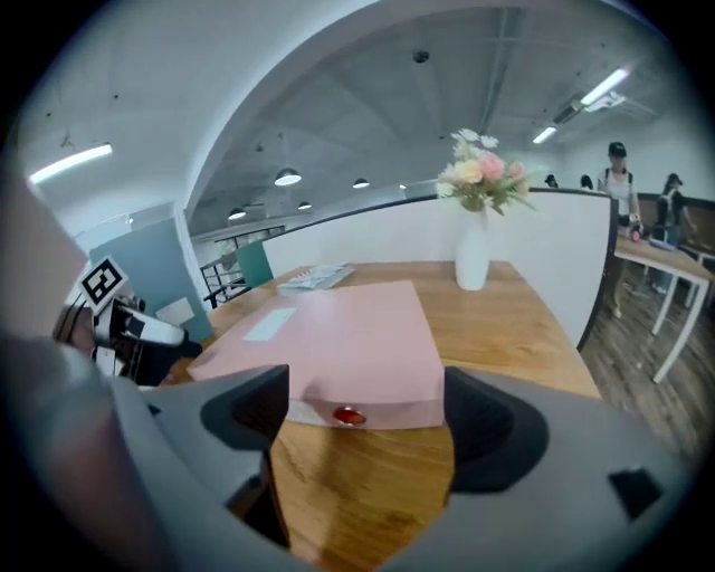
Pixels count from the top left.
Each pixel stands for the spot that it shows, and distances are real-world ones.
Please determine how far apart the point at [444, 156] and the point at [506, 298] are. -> 559.3 centimeters.
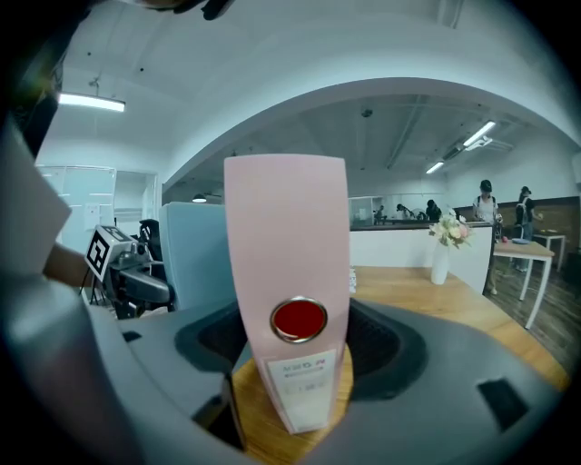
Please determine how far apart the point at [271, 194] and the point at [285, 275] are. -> 3.8 centimeters.
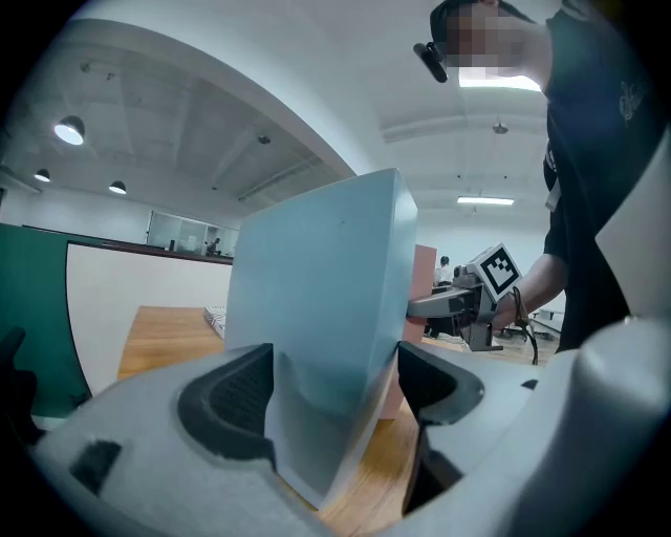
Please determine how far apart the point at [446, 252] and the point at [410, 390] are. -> 489.0 centimeters.
